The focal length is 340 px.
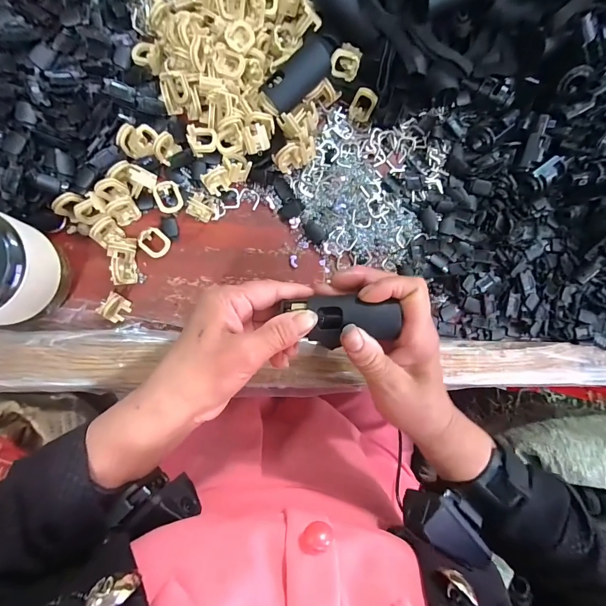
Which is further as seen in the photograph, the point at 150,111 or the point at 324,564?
the point at 150,111

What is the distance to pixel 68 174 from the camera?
0.27 m

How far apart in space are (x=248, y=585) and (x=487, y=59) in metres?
0.45

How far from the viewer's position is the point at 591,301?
34.6 centimetres

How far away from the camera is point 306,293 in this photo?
0.24 m

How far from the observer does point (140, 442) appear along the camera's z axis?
190 mm

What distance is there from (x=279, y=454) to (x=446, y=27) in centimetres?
41.9

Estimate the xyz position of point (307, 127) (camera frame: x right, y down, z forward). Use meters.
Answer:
(0.004, -0.160, 0.313)

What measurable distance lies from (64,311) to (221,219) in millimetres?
153

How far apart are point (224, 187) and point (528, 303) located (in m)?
0.31

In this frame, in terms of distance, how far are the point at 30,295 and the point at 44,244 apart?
3.9 centimetres

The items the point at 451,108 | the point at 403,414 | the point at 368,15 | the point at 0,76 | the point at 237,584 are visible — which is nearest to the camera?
the point at 237,584

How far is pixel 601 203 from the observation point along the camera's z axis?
0.33 m

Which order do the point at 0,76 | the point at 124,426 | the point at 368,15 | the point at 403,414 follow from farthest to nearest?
1. the point at 368,15
2. the point at 0,76
3. the point at 403,414
4. the point at 124,426

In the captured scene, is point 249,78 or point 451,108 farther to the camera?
point 451,108

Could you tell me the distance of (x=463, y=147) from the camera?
34.3 cm

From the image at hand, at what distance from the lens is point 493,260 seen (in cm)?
33.9

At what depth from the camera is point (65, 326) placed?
287mm

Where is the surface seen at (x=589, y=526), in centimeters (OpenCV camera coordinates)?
(19.8, 15.4, 23.7)

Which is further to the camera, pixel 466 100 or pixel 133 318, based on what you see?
pixel 466 100

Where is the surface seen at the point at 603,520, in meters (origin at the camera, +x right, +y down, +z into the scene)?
(0.339, 0.246, 0.388)

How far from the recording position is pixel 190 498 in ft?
0.72

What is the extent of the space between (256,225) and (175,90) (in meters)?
0.14
